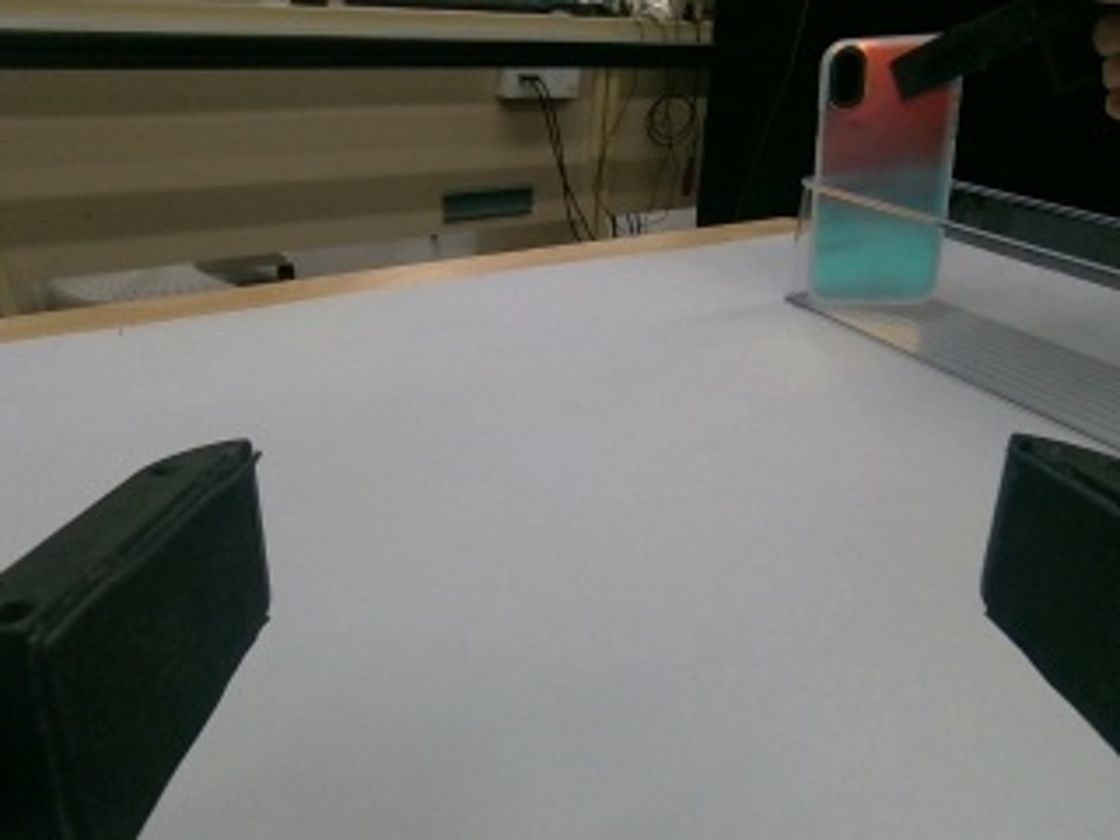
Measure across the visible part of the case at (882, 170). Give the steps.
Actual size ≈ 7.4 cm
Edge pixels: (816, 163), (948, 177)
Apparent size = √((948 - 816)² + (177 - 163)²) = 133 px
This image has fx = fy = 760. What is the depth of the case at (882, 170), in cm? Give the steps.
Depth = focal length × actual size / apparent size = 760 × 7.4 / 133 = 42.3 cm
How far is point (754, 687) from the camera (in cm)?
20.3
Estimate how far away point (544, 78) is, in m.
1.486
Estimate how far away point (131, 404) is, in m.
0.322
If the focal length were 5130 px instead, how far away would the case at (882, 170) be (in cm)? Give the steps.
Depth = focal length × actual size / apparent size = 5130 × 7.4 / 133 = 285.4 cm
